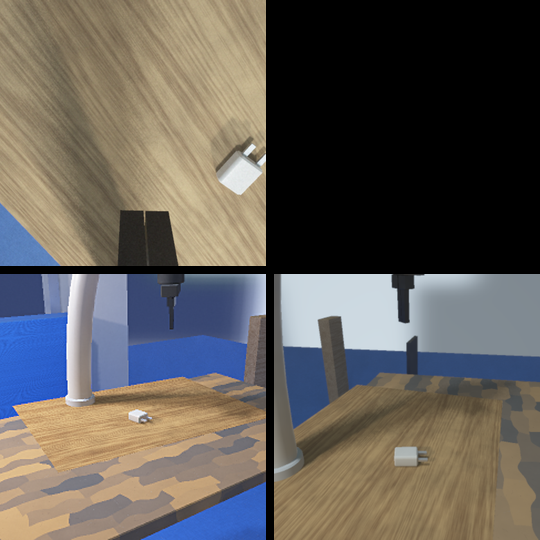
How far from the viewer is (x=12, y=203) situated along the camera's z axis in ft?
1.44

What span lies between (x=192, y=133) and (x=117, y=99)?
3.93 inches

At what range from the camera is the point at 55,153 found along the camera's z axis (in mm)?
412

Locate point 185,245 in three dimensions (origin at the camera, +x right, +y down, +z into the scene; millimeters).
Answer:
(74, 158, 452)

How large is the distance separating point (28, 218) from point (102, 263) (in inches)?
4.90

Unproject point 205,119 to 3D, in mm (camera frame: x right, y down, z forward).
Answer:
(87, -16, 389)

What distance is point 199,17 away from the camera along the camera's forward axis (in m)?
0.35

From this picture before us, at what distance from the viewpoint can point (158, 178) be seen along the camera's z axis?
418 millimetres

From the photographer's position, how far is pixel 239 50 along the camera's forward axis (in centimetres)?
36.1

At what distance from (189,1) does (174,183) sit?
220 millimetres

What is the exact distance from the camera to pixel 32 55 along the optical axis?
1.219ft

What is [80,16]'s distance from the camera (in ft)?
1.17

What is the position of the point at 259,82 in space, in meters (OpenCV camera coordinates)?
(0.146, -0.058, 0.372)

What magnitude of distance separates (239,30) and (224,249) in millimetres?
292

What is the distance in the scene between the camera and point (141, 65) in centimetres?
37.1

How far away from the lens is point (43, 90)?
1.264 feet
